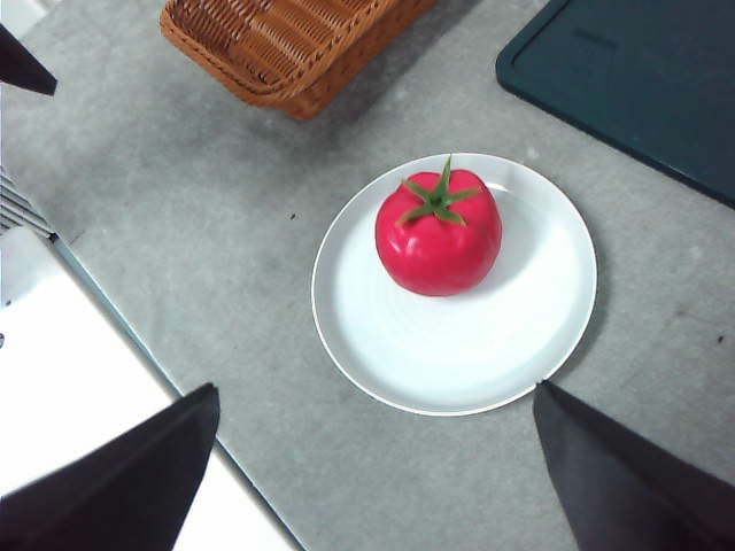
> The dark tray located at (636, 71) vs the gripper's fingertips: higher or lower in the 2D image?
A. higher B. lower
A
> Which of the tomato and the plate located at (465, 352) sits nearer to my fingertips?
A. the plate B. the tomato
B
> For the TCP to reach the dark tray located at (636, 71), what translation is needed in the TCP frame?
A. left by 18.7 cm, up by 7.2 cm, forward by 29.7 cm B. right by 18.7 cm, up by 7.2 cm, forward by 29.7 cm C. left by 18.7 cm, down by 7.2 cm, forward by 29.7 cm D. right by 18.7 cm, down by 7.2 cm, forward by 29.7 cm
B
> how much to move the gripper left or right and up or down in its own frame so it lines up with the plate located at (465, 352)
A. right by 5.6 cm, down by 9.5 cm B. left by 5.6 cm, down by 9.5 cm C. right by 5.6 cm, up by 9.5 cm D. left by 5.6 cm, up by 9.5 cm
A
